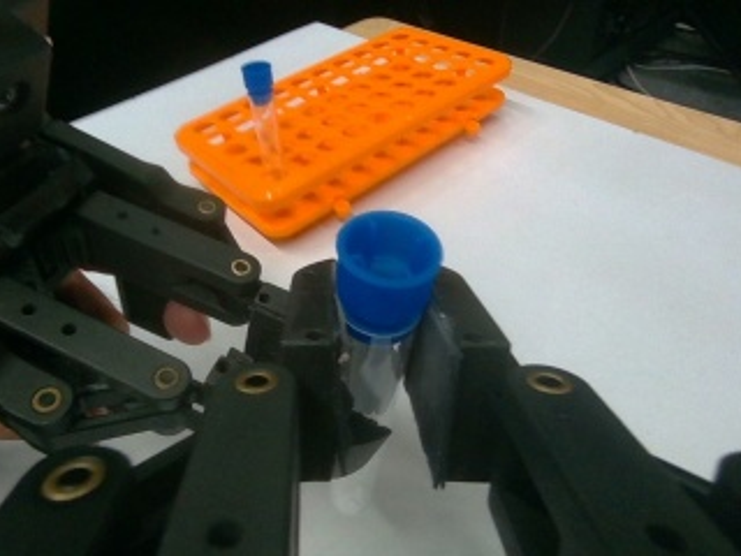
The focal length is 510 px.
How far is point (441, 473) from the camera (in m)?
0.082
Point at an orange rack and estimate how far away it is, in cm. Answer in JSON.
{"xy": [380, 103], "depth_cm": 36.1}
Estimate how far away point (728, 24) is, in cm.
141.9
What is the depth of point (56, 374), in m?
0.107
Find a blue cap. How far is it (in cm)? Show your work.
Location: (390, 251)
Edge pixels: (389, 211), (389, 337)
Size in the image = 337 − 211 = 126 px
Actual size ≈ 2.1 cm
Depth = focal length × actual size ÷ size in the image = 510 × 2.1 ÷ 126 = 8.5 cm
